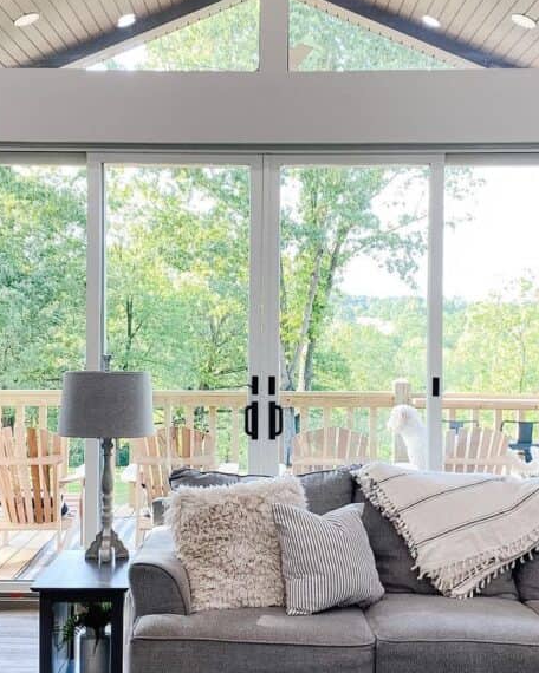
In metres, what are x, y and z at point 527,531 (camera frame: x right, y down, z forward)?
(0.88, 0.67, 3.16)

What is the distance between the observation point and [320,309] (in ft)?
14.7

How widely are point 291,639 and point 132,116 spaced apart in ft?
8.56

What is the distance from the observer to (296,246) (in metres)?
4.49

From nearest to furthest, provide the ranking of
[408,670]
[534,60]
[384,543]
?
[408,670] → [384,543] → [534,60]

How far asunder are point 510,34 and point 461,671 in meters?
2.96

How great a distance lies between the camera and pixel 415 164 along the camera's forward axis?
444 centimetres

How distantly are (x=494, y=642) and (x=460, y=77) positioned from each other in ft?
8.66

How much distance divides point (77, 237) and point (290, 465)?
152cm

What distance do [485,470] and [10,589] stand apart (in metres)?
2.38

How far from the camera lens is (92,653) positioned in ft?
10.2

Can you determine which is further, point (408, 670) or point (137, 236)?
point (137, 236)

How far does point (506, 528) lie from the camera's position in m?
3.18

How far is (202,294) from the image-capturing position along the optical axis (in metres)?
4.49

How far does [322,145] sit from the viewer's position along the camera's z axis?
4372 millimetres

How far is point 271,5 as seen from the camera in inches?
172

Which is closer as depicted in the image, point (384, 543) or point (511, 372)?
point (384, 543)

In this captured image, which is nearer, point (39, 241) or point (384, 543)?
point (384, 543)

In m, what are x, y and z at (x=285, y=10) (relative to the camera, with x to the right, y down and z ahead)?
(0.07, -1.54, 4.36)

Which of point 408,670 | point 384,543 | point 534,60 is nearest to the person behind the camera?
point 408,670

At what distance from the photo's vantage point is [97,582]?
3031 millimetres

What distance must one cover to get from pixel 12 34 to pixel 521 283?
271 cm

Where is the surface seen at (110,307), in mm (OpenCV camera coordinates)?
(-773, -141, 4506)
